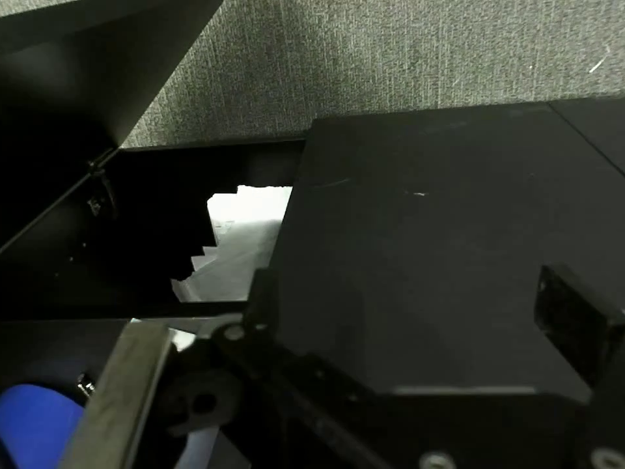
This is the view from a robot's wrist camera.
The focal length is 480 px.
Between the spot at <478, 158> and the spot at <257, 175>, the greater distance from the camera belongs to the spot at <257, 175>.
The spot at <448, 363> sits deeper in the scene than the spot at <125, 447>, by 7.8 in.
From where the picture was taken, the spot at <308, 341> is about 12.0 in away.
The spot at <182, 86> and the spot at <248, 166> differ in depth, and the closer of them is the spot at <248, 166>.
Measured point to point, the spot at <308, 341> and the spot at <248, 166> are 16.4 in apart.
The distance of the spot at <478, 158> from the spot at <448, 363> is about 11.8 in.
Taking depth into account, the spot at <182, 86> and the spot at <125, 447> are 32.2 in apart.
